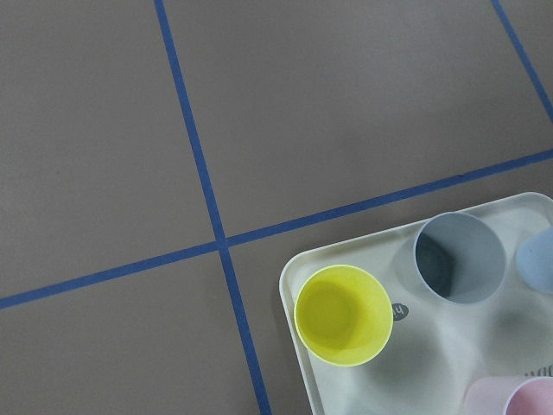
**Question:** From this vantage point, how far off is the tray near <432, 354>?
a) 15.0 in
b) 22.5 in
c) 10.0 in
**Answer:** a

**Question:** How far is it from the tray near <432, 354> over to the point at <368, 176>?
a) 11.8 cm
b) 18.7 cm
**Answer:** b

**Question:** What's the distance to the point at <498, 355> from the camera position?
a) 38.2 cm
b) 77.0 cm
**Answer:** a

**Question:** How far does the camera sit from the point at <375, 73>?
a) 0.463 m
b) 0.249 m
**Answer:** a

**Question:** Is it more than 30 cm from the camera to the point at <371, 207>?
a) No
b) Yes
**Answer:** b

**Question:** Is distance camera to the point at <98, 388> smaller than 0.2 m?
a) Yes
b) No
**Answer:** b

